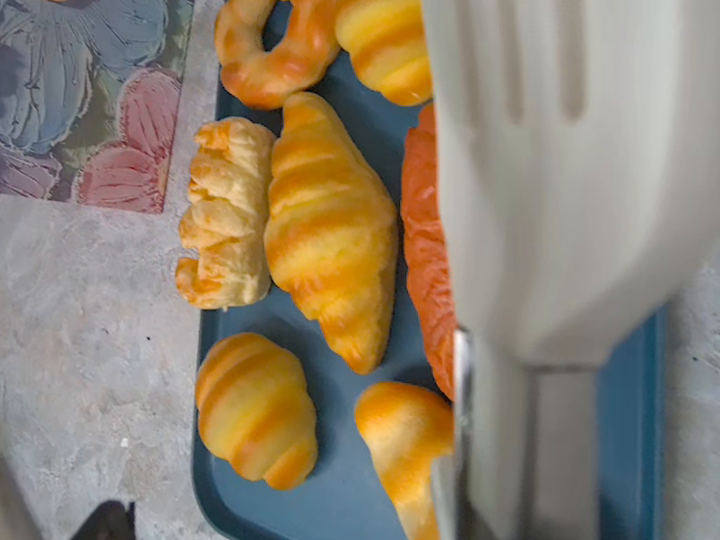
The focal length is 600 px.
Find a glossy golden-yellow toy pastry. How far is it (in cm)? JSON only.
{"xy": [250, 387], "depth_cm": 33.7}
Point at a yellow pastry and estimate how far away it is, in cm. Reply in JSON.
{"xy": [227, 278], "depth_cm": 35.8}
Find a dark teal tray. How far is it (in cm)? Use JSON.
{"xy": [322, 528], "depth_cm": 34.4}
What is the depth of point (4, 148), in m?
0.375
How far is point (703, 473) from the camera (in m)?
0.240
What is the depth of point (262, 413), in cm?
33.2
